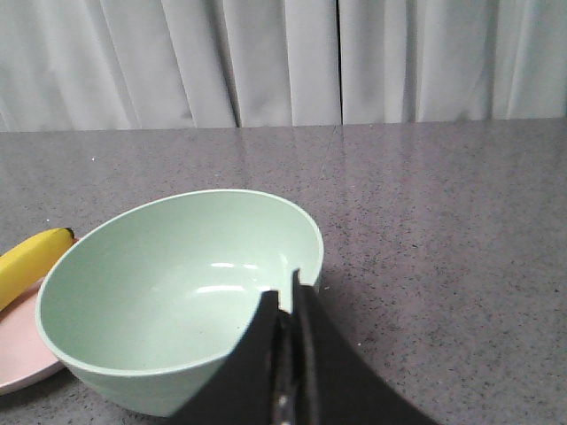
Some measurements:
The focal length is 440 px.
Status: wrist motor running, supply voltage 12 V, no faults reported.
**how far between the bowl seen at (167, 282) and the banana seen at (32, 260)
[m]**
It comes to 0.152 m.

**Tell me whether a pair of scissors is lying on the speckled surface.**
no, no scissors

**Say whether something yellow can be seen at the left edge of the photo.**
yes, there is

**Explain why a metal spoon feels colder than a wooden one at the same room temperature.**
Metal conducts heat away from your hand faster than wood does.

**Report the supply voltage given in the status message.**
12 V

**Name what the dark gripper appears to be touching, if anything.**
the rim of a pale green bowl

